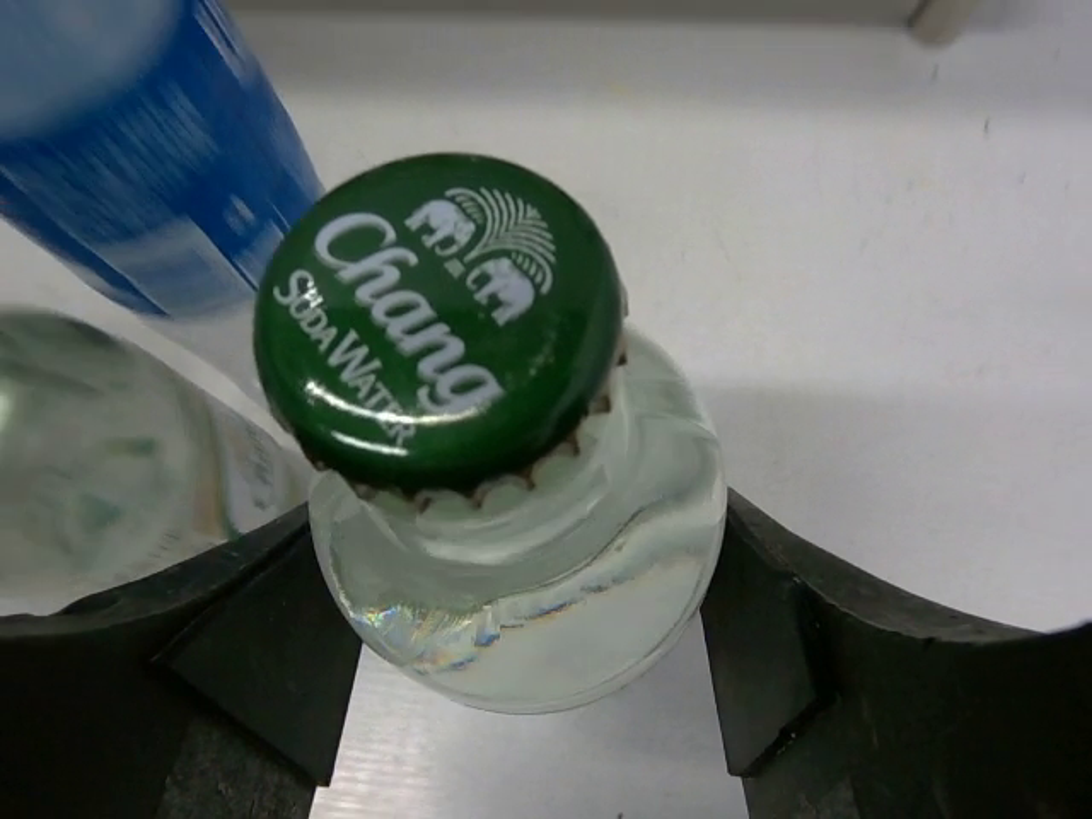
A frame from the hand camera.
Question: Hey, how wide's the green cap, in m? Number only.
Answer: 0.039

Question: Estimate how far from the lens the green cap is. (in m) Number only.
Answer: 0.069

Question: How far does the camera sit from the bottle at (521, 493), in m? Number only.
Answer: 0.077

